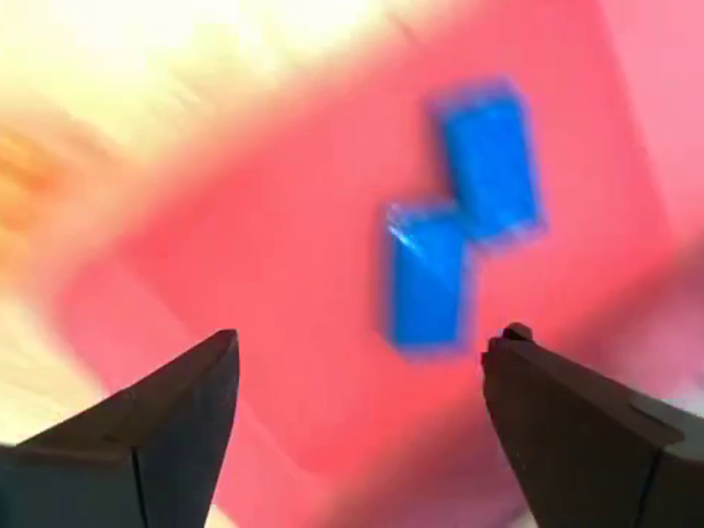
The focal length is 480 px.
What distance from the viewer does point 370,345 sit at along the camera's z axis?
23.3 cm

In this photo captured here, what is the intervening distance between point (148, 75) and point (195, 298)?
92 mm

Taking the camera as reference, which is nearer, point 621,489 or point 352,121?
point 621,489

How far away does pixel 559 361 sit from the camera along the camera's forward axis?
0.090 meters

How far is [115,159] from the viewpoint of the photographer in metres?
0.178

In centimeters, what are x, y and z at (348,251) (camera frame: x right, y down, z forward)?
(-0.2, -0.6, 21.6)

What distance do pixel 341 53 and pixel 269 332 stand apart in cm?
12.3

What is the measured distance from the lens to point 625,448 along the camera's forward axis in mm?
66

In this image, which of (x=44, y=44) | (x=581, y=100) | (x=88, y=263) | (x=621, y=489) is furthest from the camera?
(x=581, y=100)

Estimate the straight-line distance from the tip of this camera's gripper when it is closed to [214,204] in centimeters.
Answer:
11.1

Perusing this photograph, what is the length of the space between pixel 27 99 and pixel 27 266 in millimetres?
64

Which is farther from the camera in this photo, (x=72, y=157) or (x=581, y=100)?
(x=581, y=100)

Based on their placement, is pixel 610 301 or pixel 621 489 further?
pixel 610 301

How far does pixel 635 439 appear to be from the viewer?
64 mm

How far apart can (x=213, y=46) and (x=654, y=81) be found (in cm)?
20.4

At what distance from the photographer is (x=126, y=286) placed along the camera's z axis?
0.632 feet

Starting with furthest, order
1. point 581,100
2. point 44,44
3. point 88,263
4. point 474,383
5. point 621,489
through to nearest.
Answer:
point 474,383
point 581,100
point 88,263
point 44,44
point 621,489

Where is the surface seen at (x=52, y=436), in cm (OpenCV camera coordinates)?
(-3.9, 2.2, 5.7)

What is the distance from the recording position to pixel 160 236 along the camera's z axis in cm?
19.1

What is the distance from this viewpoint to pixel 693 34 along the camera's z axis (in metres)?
0.234

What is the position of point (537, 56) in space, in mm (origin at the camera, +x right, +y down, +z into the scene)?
(81, -91, 215)

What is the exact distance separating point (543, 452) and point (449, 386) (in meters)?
0.172

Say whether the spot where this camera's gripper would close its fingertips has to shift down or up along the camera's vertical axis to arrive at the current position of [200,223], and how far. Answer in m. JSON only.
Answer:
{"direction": "up", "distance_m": 0.036}

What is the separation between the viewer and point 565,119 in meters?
0.228

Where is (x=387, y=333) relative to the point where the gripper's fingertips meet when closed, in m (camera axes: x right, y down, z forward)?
(0.016, 0.015, 0.124)

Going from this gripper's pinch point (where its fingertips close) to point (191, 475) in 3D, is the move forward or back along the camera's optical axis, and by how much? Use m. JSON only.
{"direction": "back", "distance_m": 0.035}

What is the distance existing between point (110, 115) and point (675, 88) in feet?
0.842
